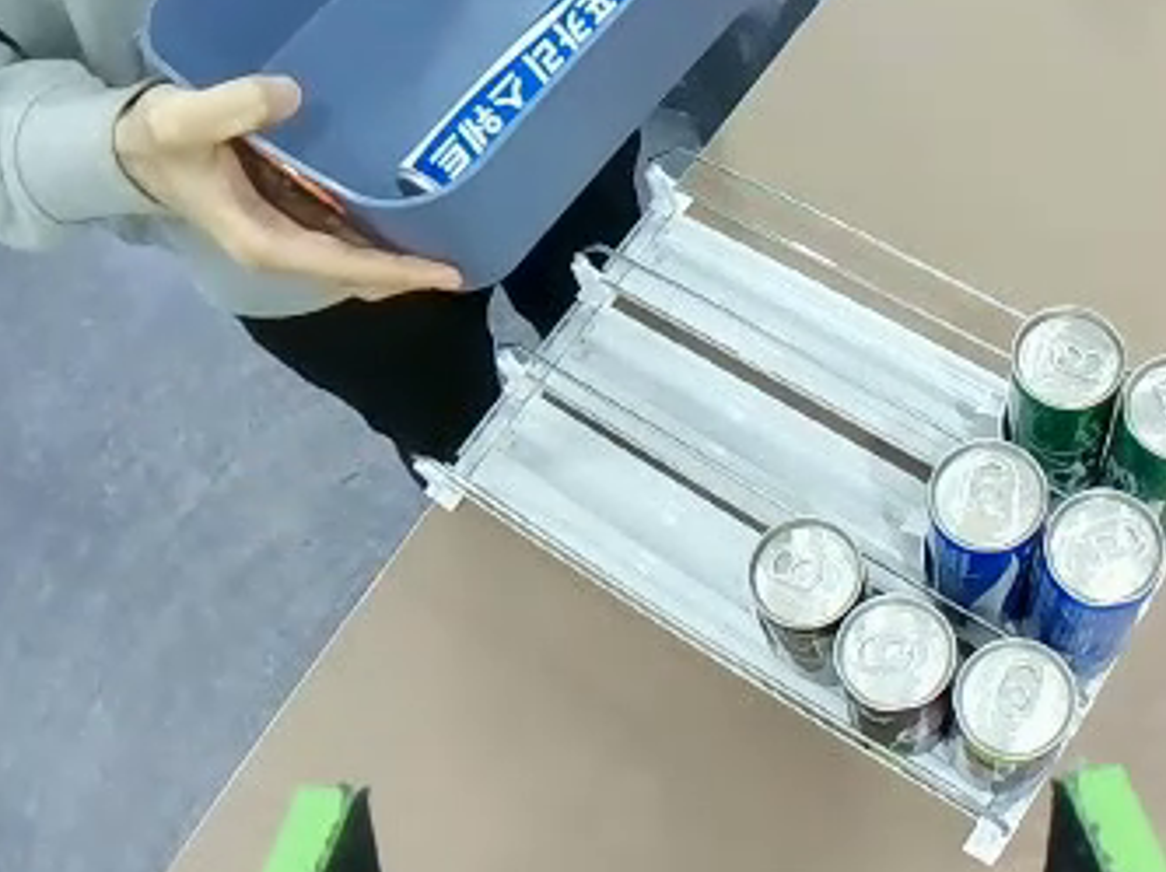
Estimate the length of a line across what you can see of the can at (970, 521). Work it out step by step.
Physical size ≈ 4.5 cm
Edges: (931, 508), (1030, 543)
Apparent size = √((1030 − 931)² + (543 − 508)²) = 105 px
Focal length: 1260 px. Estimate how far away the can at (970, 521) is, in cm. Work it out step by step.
Distance = focal length × physical size ÷ apparent size = 1260 × 4.5 ÷ 105 = 54.0 cm
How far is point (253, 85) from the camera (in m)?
0.479
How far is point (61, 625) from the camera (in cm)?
174.3
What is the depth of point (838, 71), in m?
0.811
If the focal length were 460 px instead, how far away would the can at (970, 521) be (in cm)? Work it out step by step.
Distance = focal length × physical size ÷ apparent size = 460 × 4.5 ÷ 105 = 19.7 cm
